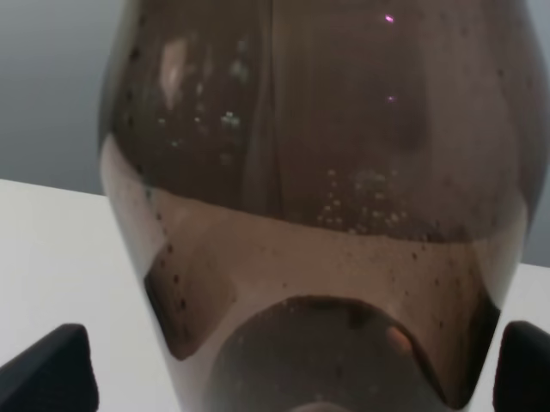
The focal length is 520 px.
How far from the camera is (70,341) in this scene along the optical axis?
11.6 centimetres

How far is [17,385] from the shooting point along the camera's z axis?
0.096 meters

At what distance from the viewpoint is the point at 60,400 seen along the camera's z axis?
4.37 inches

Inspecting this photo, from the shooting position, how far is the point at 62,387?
0.368ft

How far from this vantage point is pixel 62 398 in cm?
11.2

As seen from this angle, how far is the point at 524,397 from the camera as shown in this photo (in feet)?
0.365
